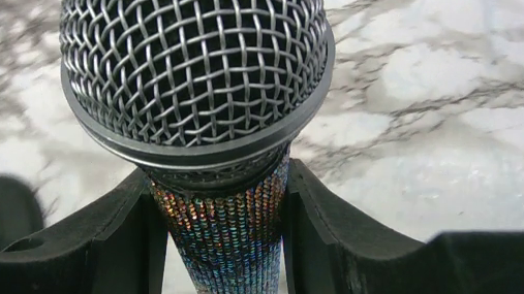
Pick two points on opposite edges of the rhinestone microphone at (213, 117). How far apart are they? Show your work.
Actual span ≈ 4.5 cm
Opposite edges: (140, 165), (333, 40)
Span in pixels = √((333 - 140)² + (165 - 40)²) = 230 px
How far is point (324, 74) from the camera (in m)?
0.079
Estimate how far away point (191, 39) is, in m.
0.064
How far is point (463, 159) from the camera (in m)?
0.271
